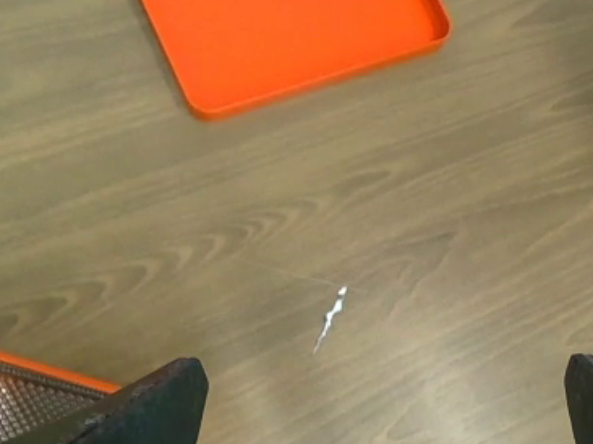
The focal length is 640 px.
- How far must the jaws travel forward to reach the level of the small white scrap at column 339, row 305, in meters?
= 0.182
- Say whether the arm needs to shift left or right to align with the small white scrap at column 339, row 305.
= left
